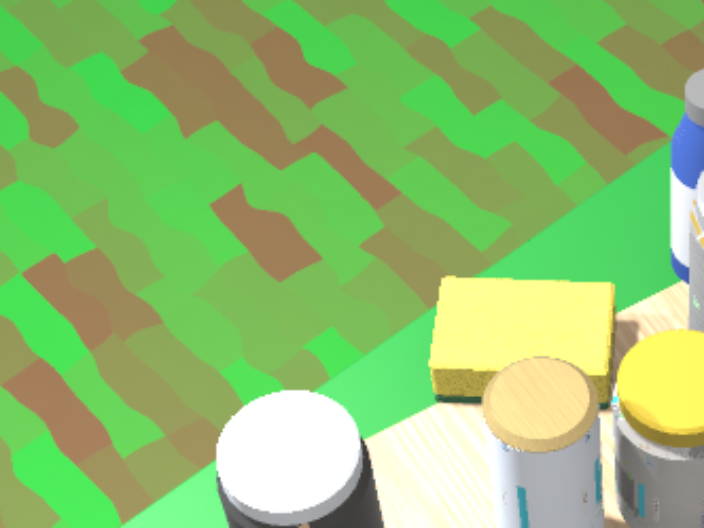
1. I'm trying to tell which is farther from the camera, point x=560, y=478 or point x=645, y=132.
Point x=645, y=132 is more distant.
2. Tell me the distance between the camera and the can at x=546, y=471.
It's roughly 93.0 cm from the lens.
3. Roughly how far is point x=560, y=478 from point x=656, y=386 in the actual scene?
I'd say 6.7 cm.
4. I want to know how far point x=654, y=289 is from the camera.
Its depth is about 113.0 cm.
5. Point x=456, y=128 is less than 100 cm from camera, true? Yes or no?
No
